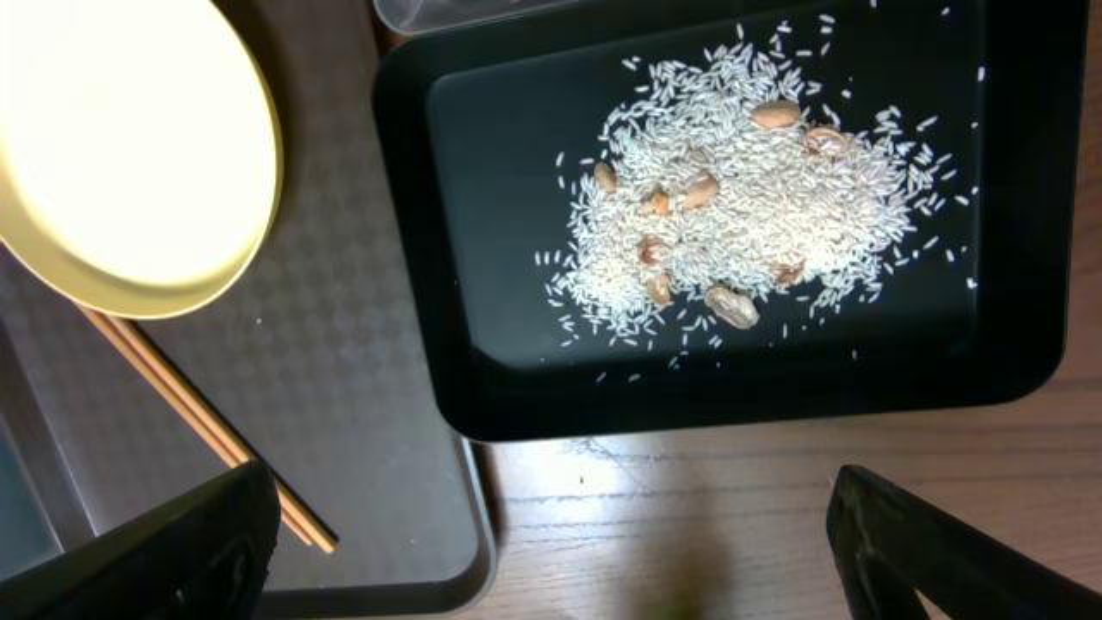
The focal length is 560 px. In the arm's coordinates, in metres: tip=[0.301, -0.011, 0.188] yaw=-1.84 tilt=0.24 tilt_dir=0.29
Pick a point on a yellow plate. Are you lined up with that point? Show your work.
Yellow plate: at (143, 157)
Spot straight below the gripper: (597, 289)
Gap right in the image ≈ -0.247 m
Gap up in the image ≈ 0.067 m
Image right, in the arm's axes = (cos(yaw), sin(yaw)) = (cos(-1.84), sin(-1.84)) = (-0.266, -0.964)
Image up, in the arm's axes = (-sin(yaw), cos(yaw)) = (0.964, -0.266)
Move = gap right × image right + gap up × image up = -0.247 × (-0.266, -0.964) + 0.067 × (0.964, -0.266) = (0.130, 0.220) m
Target = tip + move = (0.301, -0.011) + (0.130, 0.220) = (0.431, 0.209) m
Length of the move = √(0.130² + 0.220²) = 0.256 m
Lined up (within 0.02 m)? 0.256 ≥ 0.02, so no
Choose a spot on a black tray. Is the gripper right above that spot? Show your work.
Black tray: at (500, 92)
Spot straight below the gripper: (597, 289)
Gap right in the image ≈ -0.048 m
Gap up in the image ≈ 0.096 m
Image right, in the arm's axes = (cos(yaw), sin(yaw)) = (cos(-1.84), sin(-1.84)) = (-0.266, -0.964)
Image up, in the arm's axes = (-sin(yaw), cos(yaw)) = (0.964, -0.266)
Move = gap right × image right + gap up × image up = -0.048 × (-0.266, -0.964) + 0.096 × (0.964, -0.266) = (0.105, 0.021) m
Target = tip + move = (0.301, -0.011) + (0.105, 0.021) = (0.406, 0.010) m
Length of the move = √(0.105² + 0.021²) = 0.107 m
Lined up (within 0.02 m)? 0.107 ≥ 0.02, so no
